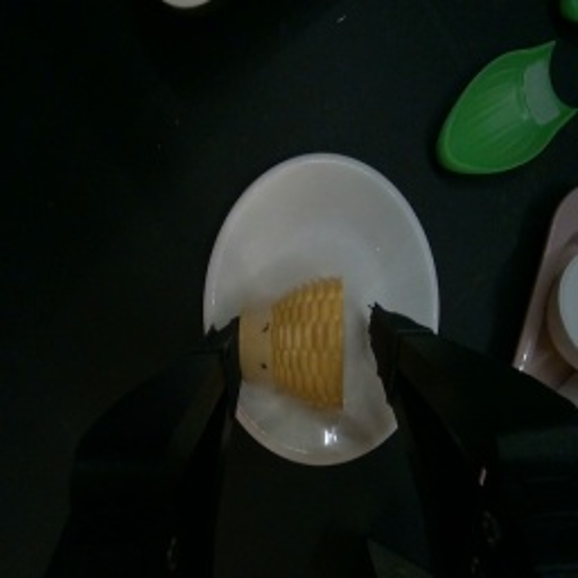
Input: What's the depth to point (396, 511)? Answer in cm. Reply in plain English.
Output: The z-distance from the camera to point (396, 511) is 16.2 cm.
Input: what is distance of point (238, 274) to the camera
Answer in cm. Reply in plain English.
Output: The depth of point (238, 274) is 15.5 cm.
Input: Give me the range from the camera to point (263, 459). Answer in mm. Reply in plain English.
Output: Relative to the camera, point (263, 459) sits at a depth of 165 mm.
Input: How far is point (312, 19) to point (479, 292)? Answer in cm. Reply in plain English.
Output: The real-world distance between point (312, 19) and point (479, 292) is approximately 12.0 cm.
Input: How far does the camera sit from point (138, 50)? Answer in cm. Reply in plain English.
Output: In this image, the depth of point (138, 50) is roughly 16.5 cm.
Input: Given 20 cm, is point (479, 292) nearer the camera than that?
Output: yes
